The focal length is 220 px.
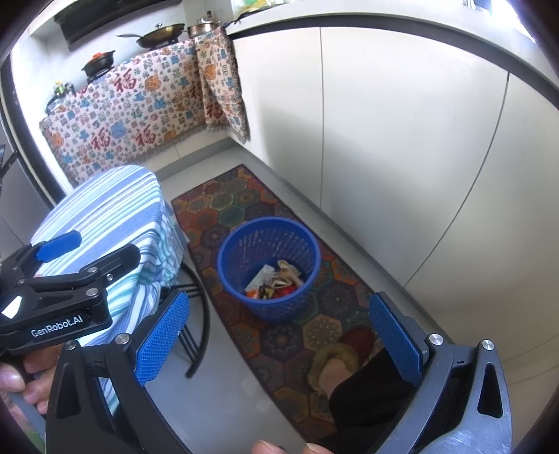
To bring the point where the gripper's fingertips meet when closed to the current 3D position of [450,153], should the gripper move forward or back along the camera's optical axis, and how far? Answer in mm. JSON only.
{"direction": "forward", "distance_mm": 126}

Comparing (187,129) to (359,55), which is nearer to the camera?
(359,55)

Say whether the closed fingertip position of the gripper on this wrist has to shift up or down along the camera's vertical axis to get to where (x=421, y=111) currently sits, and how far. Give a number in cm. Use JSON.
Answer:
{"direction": "up", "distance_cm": 24.1}

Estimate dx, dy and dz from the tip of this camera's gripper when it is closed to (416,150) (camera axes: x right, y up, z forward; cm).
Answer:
(25.5, 18.8, 18.7)

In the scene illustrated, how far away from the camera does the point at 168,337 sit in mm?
81

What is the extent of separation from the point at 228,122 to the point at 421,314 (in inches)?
49.67

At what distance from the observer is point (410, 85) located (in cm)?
24.7

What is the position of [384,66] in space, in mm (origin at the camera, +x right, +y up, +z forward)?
(192, 296, 264)

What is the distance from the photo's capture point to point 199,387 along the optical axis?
529 mm

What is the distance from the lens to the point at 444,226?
33.1 cm

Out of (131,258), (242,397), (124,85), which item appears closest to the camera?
(131,258)

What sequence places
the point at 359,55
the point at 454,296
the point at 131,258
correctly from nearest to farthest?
1. the point at 131,258
2. the point at 359,55
3. the point at 454,296

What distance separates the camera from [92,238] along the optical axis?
316 mm

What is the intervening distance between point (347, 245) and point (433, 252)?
411mm

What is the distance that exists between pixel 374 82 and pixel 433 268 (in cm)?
42.1

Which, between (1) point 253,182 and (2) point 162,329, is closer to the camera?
(2) point 162,329

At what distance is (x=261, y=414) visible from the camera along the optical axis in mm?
468

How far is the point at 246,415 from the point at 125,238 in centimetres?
58.6

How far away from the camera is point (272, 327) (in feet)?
2.081

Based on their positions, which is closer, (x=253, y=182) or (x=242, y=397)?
(x=242, y=397)

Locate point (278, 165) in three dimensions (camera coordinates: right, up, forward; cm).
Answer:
(0.6, 28.3, 88.2)

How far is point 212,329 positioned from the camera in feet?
2.157

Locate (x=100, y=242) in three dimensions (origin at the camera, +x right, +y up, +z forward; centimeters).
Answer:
(-33.3, -1.8, 30.9)

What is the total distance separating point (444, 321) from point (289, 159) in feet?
2.454

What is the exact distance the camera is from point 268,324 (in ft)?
2.101

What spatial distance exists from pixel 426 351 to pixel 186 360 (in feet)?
2.465

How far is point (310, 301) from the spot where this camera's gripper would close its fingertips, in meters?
0.587
